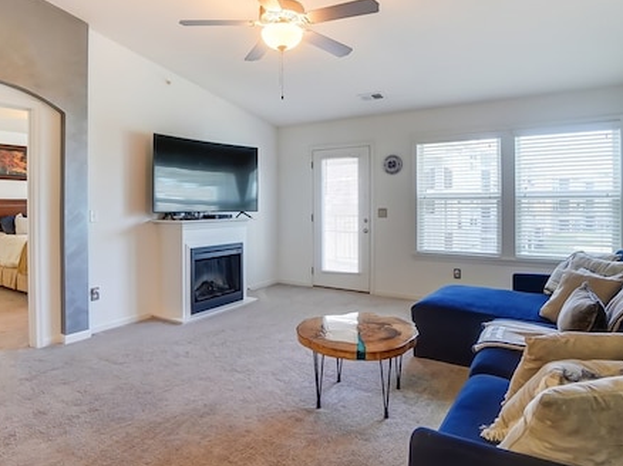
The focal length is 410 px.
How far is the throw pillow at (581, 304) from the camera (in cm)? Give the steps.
Edge pixels: (556, 321), (606, 321)
Physical size: about 26.1 cm
Size in the image = 606 - 556 = 50 px
Depth = focal length * physical size / size in the image = 410 * 26.1 / 50 = 214.0 cm
